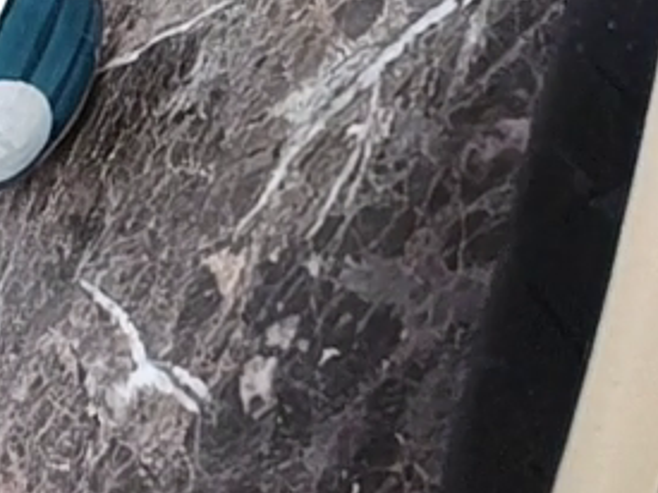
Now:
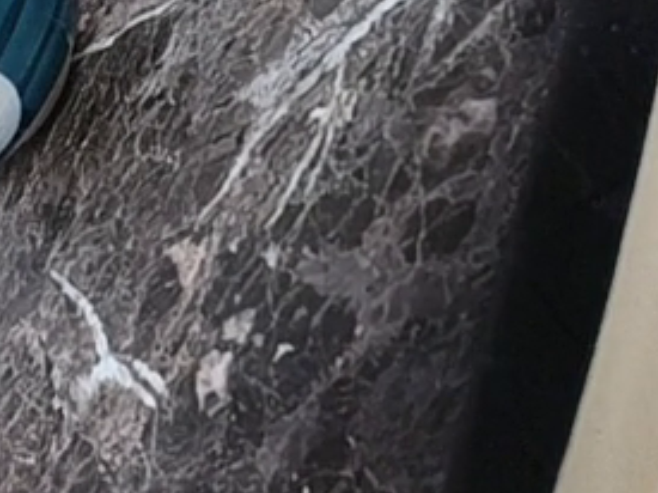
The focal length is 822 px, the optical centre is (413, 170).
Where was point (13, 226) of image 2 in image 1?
[37, 236]
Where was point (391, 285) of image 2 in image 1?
[434, 292]
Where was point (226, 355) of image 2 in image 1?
[270, 360]
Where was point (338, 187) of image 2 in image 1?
[378, 200]
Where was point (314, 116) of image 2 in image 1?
[351, 132]
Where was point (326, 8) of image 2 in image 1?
[359, 29]
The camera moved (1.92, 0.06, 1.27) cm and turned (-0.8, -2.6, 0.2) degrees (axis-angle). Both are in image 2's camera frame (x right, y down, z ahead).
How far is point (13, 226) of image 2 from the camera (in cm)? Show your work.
Match in image 1: (37, 236)
Lens distortion: too large to triangulate
Depth ≈ 26.6 cm
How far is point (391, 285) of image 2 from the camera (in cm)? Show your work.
Match in image 1: (434, 292)
Lens distortion: small
With the camera's turn undone = (434, 292) rotated by (0.8, 2.6, -0.2) degrees = (472, 280)
Shift in x = 472 - 391 = 81 px
Pixels from centre = 472 - 413 = 59 px
Depth = (focal length × move right - pixels from centre × move ahead) / shift = (822 × 1.92 - 59 × 1.27) / 81 = (1578.24 - 74.93) / 81 = 1503.31 / 81 = 18.6 cm
